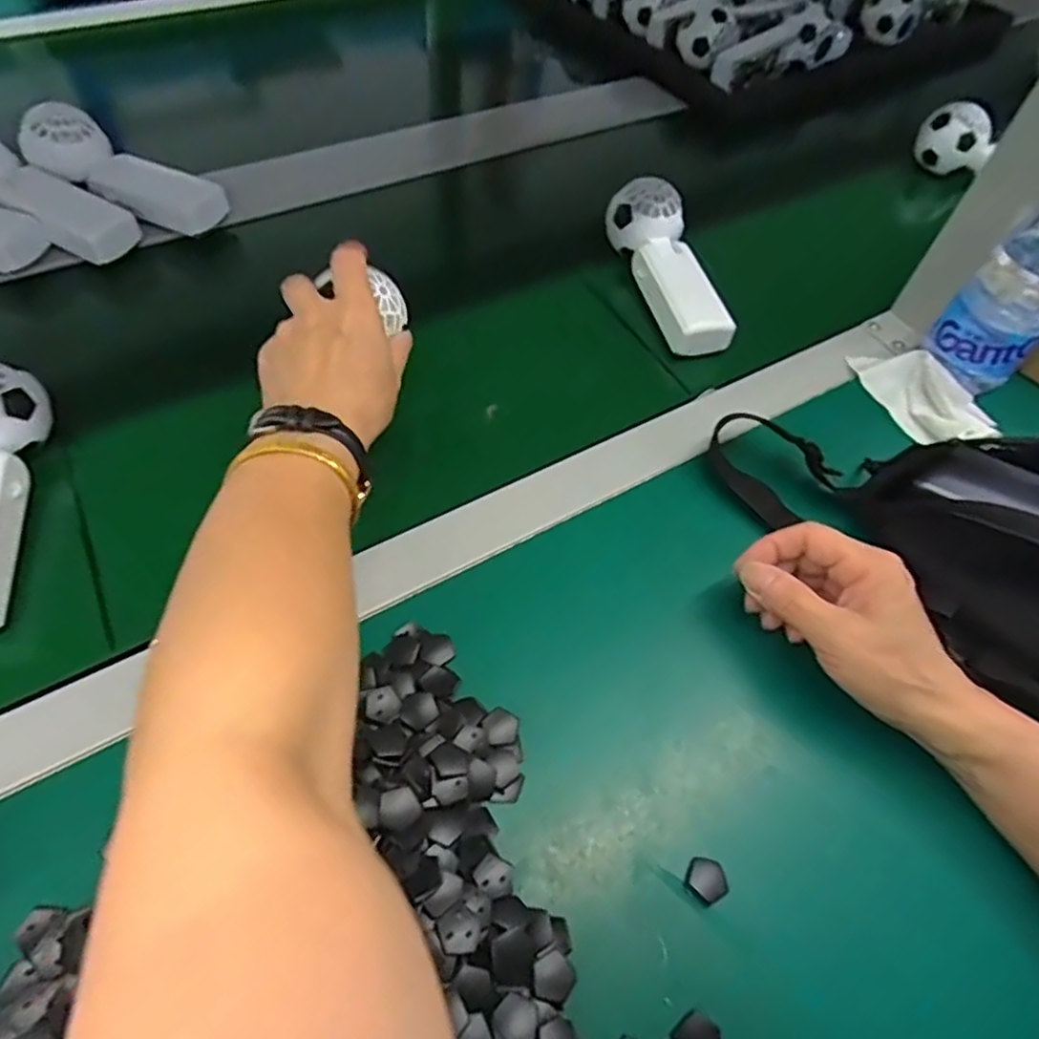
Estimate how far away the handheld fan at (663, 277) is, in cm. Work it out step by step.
Edge pixels: (629, 181), (703, 355)
Physical size: about 15.0 cm
Size in pixels = sqrt((703 - 629)^2 + (355 - 181)^2) = 189 px
Focal length: about 670 px
Distance = focal length * physical size / size in pixels = 670 * 15.0 / 189 = 53.2 cm
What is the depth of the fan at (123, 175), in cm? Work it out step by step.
Edge pixels: (22, 117), (225, 219)
Physical size: about 18.3 cm
Size in pixels = sqrt((225 - 22)^2 + (219 - 117)^2) = 227 px
Distance = focal length * physical size / size in pixels = 670 * 18.3 / 227 = 54.0 cm
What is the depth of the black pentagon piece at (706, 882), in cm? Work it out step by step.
Edge pixels: (707, 857), (707, 907)
Physical size: about 2.3 cm
Size in pixels = 907 - 857 = 50 px
Distance = focal length * physical size / size in pixels = 670 * 2.3 / 50 = 30.8 cm
